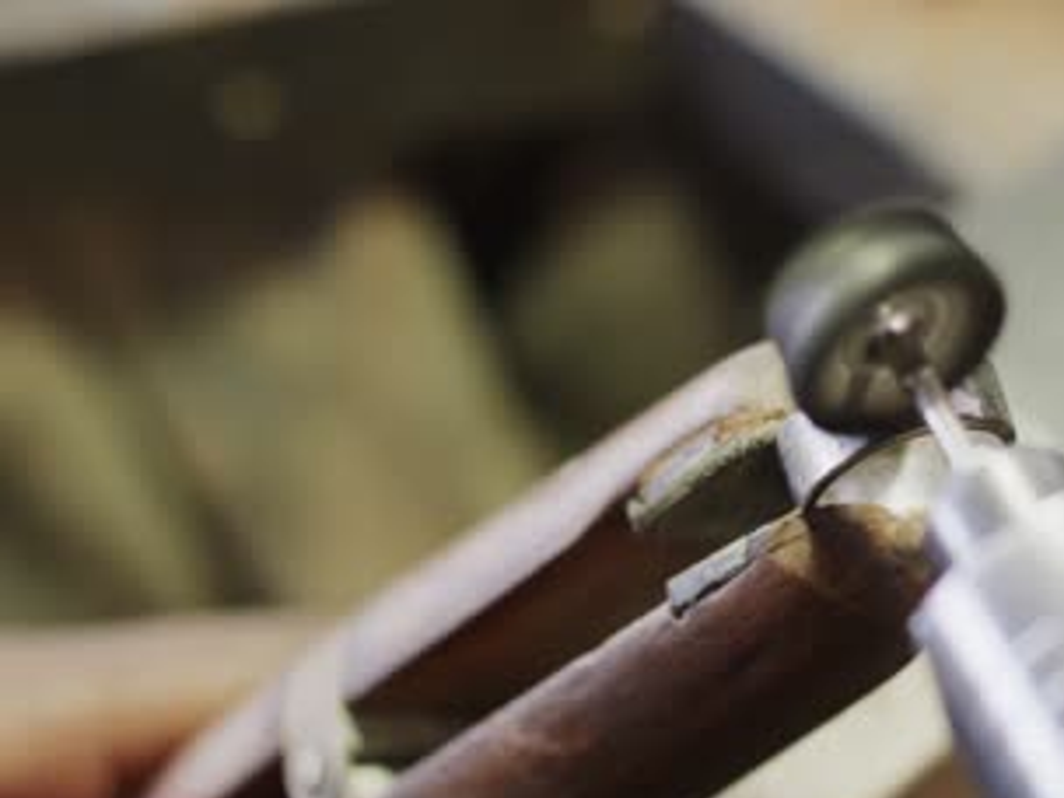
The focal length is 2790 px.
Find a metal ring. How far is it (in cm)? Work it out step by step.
Pixel: (852, 449)
Opposite edges: (785, 470), (1006, 400)
Size in the image = sqrt((1006 - 785)^2 + (470 - 400)^2) = 232 px
True size: about 2.0 cm
Depth = focal length * true size / size in the image = 2790 * 2.0 / 232 = 24.1 cm
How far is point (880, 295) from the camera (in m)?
0.228
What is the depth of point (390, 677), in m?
0.290
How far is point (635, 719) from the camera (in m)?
0.266
